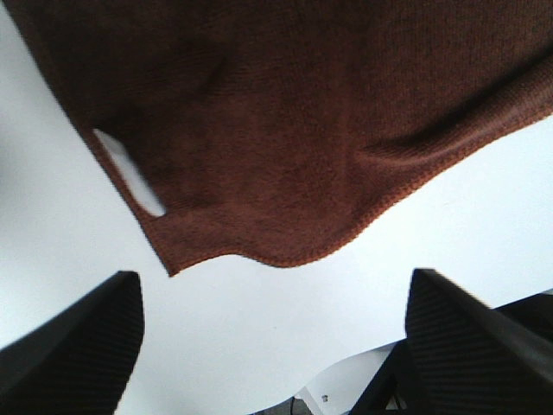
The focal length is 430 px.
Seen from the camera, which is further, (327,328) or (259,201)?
(327,328)

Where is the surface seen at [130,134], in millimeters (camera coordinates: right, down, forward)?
(-53, -20, 157)

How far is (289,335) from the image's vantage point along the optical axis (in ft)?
0.774

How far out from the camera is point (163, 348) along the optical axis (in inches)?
9.04

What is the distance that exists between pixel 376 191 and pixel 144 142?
0.096m

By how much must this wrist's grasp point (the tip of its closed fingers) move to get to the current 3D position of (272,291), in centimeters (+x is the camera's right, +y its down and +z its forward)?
(-0.1, 2.1, 9.5)

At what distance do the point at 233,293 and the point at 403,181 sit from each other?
0.098m

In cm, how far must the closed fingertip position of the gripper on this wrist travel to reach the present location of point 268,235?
6.0

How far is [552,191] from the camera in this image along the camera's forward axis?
200 mm

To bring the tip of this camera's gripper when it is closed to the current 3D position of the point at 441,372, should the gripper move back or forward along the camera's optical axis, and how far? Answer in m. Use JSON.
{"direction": "back", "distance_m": 0.019}

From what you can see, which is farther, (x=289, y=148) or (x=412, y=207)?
(x=412, y=207)

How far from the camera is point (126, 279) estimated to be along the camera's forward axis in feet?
0.354

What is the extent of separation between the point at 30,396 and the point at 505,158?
0.187 meters

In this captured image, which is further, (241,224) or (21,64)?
(241,224)

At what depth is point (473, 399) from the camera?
88 millimetres

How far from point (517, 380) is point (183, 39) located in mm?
126

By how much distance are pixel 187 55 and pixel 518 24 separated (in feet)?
0.375

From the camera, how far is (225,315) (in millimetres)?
221

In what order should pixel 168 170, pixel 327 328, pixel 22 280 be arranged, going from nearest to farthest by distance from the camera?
pixel 168 170 < pixel 22 280 < pixel 327 328

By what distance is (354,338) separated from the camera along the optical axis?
0.245 meters

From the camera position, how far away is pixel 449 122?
16.9 centimetres

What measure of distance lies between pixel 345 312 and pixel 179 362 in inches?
3.77

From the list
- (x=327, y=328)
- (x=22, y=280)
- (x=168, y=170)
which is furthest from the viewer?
(x=327, y=328)

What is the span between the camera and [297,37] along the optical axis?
0.135 meters

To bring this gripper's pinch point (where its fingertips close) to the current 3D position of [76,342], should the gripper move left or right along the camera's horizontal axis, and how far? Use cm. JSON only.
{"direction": "left", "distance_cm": 3.8}

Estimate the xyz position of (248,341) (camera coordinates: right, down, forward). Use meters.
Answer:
(-0.015, 0.084, 0.234)

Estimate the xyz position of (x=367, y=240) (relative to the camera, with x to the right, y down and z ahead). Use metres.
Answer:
(0.044, 0.025, 0.203)
